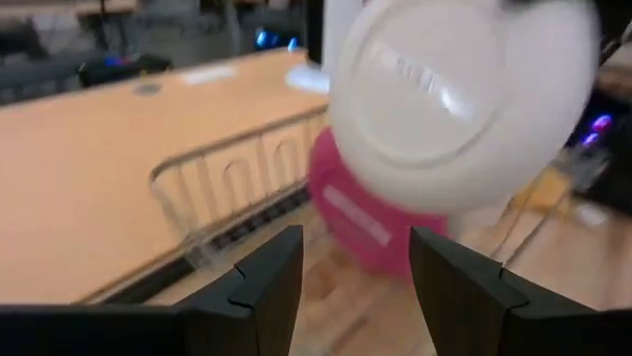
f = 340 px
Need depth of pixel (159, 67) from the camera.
Maybe 80.7 inches.
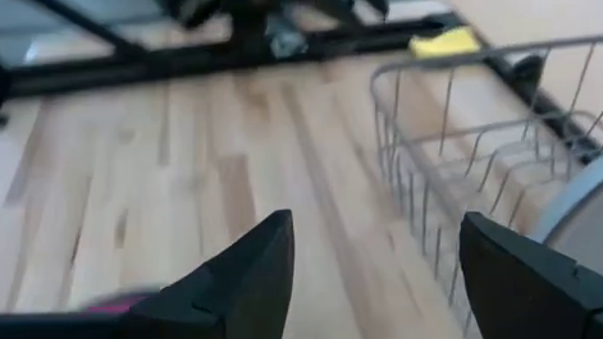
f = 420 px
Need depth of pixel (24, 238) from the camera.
Maybe 17.9 inches.
